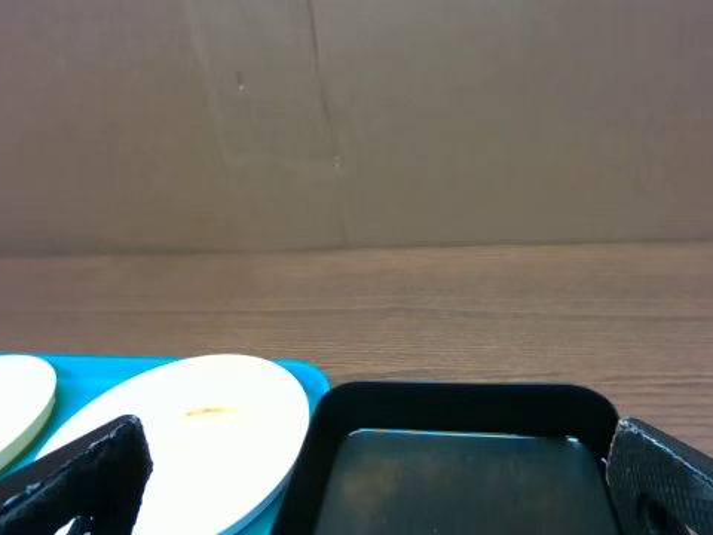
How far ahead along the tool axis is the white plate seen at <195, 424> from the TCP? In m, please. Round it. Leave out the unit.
0.21
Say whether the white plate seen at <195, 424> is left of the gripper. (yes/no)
yes
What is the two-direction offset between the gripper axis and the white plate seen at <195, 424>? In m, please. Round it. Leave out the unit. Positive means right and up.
(-0.14, -0.19)
